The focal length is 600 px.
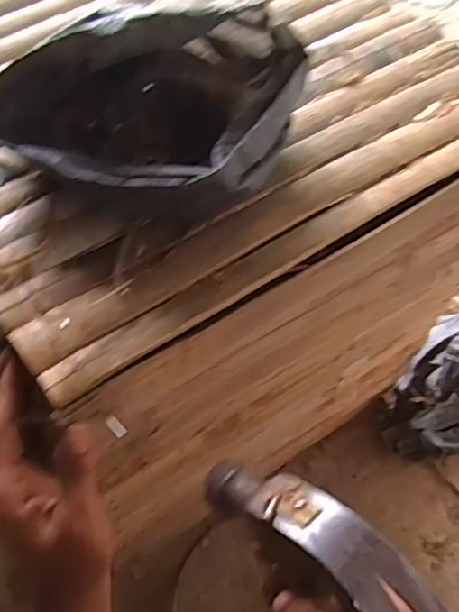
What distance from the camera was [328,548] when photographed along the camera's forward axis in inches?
10.60

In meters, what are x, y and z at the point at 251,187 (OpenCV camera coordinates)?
(0.012, -0.070, 0.357)

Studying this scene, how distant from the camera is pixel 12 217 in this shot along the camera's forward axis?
37.8 cm

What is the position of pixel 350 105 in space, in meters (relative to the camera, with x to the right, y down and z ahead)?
(0.086, -0.145, 0.444)

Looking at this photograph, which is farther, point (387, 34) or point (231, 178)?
point (387, 34)

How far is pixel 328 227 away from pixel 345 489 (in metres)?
0.52

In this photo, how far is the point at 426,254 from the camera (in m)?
0.49

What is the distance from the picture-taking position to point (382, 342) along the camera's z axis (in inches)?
23.57

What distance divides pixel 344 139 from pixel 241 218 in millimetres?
102

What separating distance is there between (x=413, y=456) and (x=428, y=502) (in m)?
0.06

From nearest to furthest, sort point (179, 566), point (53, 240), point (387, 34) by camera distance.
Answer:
point (53, 240), point (387, 34), point (179, 566)

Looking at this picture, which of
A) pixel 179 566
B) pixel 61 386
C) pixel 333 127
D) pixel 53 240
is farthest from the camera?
pixel 179 566

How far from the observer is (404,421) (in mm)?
785

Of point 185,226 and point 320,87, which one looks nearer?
point 185,226

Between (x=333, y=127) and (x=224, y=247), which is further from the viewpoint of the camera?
(x=333, y=127)

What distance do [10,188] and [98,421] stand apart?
6.84 inches

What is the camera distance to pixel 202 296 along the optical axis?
354 mm

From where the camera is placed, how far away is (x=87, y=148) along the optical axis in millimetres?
389

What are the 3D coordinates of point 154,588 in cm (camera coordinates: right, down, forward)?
(-8.6, 32.1, 67.6)

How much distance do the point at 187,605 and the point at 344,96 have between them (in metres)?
0.55

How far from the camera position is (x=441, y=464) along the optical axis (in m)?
0.79

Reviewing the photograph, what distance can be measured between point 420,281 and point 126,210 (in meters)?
0.27

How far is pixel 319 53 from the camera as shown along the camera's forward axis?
1.548ft
